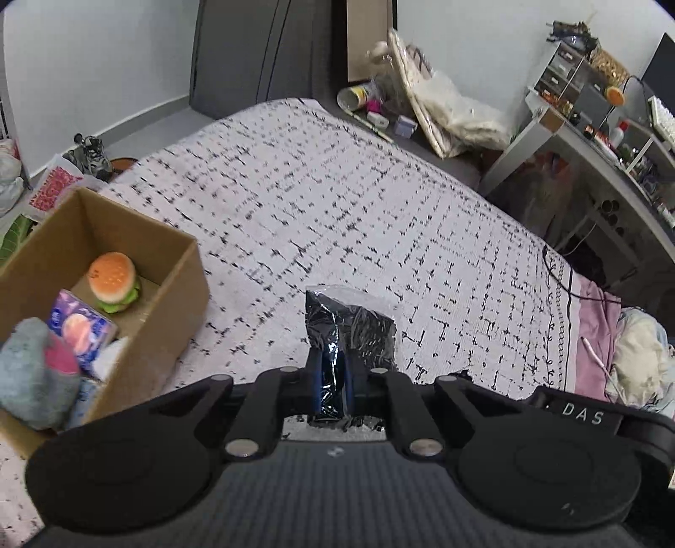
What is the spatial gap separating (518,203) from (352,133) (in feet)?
1.879

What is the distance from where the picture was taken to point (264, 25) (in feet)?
3.024

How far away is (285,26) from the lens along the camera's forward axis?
89.8cm

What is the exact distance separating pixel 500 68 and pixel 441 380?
1022 millimetres

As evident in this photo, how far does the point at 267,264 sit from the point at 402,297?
0.498 ft

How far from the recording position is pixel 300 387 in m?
0.098

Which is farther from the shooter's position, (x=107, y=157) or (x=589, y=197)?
(x=107, y=157)

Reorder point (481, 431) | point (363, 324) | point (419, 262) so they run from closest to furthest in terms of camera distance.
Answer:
point (481, 431), point (363, 324), point (419, 262)

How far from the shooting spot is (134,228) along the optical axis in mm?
225

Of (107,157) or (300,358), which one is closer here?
(300,358)

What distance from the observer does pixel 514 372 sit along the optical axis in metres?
0.314

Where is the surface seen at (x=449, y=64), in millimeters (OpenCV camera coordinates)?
(364, -686, 772)

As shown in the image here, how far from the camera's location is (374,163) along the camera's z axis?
0.504m

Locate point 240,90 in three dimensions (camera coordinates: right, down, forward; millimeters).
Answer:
(-422, -857, 1181)

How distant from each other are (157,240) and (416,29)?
1.010 metres

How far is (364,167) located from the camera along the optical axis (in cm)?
49.0

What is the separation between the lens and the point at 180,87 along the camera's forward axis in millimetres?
1216
